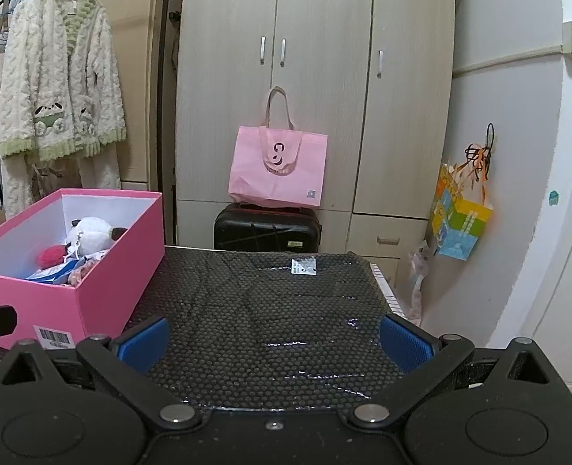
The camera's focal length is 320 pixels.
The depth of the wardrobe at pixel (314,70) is 107.9 cm.
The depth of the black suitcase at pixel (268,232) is 106.9 cm.
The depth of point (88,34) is 89.6 cm.
